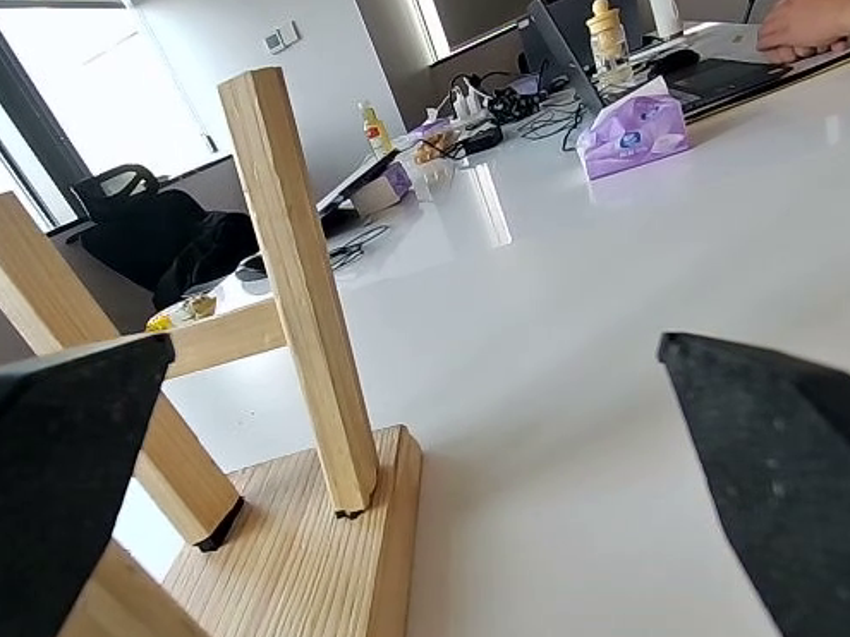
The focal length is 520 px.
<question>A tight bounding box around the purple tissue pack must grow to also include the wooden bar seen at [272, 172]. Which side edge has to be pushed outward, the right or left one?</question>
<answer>left</answer>
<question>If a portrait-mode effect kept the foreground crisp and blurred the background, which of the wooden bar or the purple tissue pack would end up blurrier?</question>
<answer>the purple tissue pack</answer>
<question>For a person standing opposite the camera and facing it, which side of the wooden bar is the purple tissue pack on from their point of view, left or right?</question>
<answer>left</answer>
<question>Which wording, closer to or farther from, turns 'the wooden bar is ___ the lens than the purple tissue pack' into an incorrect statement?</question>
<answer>farther from</answer>
